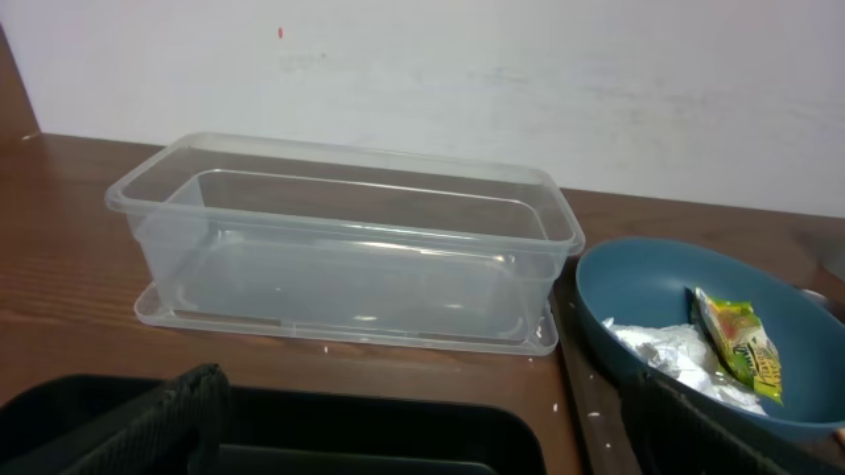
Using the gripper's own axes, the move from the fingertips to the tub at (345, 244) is 5.7 cm to the left, 6.7 cm down and 20.2 cm forward.
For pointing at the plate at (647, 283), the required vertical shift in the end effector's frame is down.
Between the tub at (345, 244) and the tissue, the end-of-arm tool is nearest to the tub.
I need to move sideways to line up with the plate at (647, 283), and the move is 21.3 cm to the right.
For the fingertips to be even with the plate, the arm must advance 27.9 cm.
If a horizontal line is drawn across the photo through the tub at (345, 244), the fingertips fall below it.
